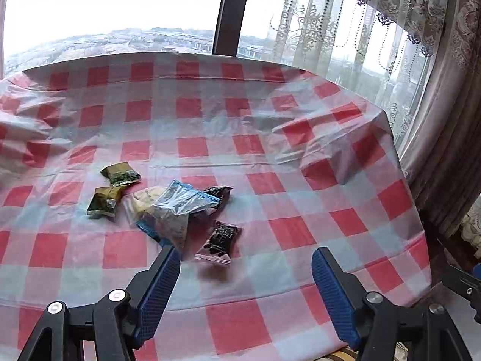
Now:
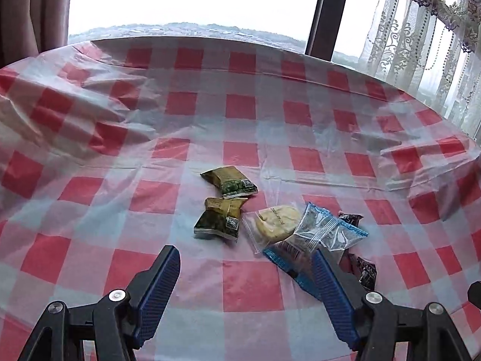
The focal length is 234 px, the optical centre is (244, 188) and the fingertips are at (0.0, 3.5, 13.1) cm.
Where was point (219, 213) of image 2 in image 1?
[101, 197]
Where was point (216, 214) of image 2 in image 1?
[100, 198]
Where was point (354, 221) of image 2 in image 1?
[221, 192]
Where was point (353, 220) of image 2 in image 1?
[218, 192]
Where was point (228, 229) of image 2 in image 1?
[109, 209]
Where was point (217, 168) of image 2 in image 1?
[112, 165]
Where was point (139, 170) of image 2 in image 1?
[57, 175]
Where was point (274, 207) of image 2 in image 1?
[148, 188]
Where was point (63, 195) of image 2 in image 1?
[6, 202]
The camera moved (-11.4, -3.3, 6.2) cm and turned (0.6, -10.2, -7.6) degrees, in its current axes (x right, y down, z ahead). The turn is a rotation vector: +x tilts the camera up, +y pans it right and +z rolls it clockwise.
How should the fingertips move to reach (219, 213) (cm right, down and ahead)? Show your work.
In image 1: (101, 197)
Lens distortion: too large to triangulate
Depth by eye ~ 24.2 cm
Right of the camera = (x - centre x) * depth / focal length = (219 - 244) * 24.2 / 234 = -2.6 cm
Down from the camera = (y - centre y) * depth / focal length = (213 - 188) * 24.2 / 234 = 2.6 cm
Offset = (right, down, depth) - fingertips = (-2.6, 2.6, 24.2) - (0.0, 3.5, 13.1) = (-2.6, -0.9, 11.1) cm
Would closing now pinch that exact spot? no
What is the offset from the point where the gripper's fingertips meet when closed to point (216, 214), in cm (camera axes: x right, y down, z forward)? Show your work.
In image 1: (100, 198)
Lens distortion: too large to triangulate
Depth by eye ~ 24.2 cm
Right of the camera = (x - centre x) * depth / focal length = (216 - 244) * 24.2 / 234 = -2.9 cm
Down from the camera = (y - centre y) * depth / focal length = (214 - 188) * 24.2 / 234 = 2.7 cm
Offset = (right, down, depth) - fingertips = (-2.9, 2.7, 24.2) - (0.0, 3.5, 13.1) = (-2.9, -0.8, 11.1) cm
Would closing now pinch that exact spot? no
